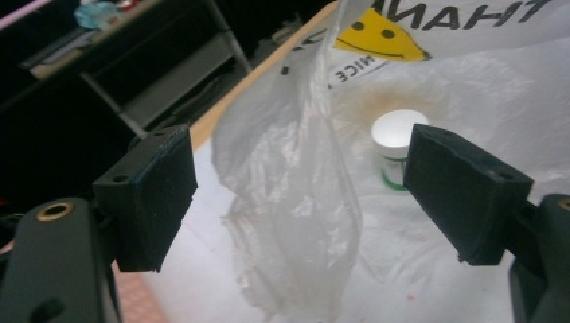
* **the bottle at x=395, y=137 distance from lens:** 21cm
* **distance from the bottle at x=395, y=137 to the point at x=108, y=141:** 166cm
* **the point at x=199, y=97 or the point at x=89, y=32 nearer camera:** the point at x=89, y=32
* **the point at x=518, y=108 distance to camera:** 25cm
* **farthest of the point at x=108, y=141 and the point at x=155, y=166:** the point at x=108, y=141
